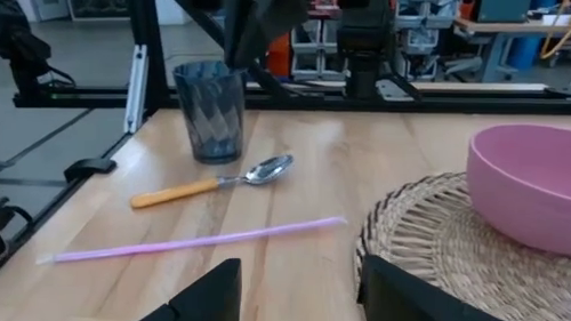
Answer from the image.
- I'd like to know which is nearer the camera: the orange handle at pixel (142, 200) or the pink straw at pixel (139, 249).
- Going with the pink straw.
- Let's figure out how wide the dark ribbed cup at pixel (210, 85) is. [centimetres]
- I'd say 7.4 centimetres.
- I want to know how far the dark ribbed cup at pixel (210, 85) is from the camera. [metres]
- Maybe 0.423 metres.
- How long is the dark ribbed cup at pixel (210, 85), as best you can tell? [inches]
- Approximately 5.1 inches.
